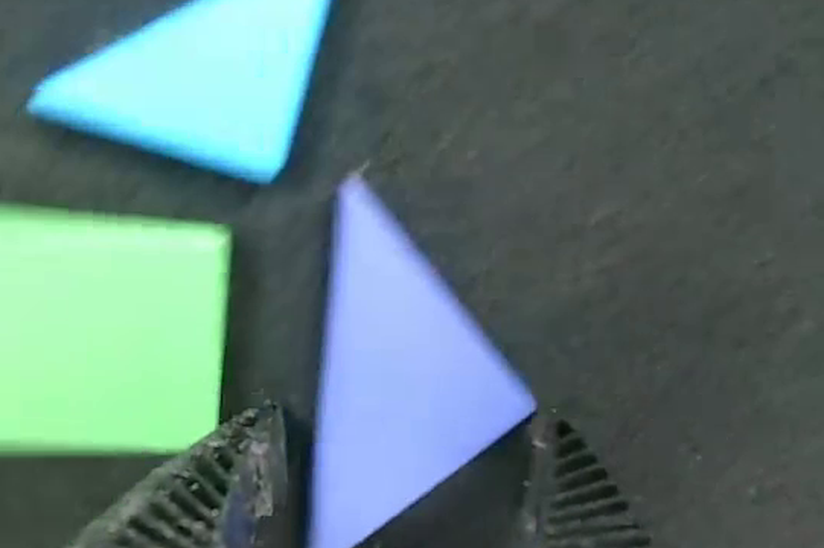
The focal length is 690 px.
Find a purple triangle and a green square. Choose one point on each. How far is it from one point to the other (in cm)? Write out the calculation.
Purple triangle: at (419, 391), depth ≈ 12.1 cm
Green square: at (95, 311), depth ≈ 10.6 cm
Gap across the image ≈ 5.3 cm
Depth gap = 12.1 - 10.6 = 1.5 cm
Straight-line distance = sqrt(gap across the image^2 + depth gap^2) = sqrt(5.3^2 + 1.5^2) = 5.5 cm
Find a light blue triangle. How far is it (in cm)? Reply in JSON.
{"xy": [203, 87], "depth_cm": 9.9}
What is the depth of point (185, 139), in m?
0.10
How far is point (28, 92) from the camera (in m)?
0.10
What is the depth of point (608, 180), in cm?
11.6
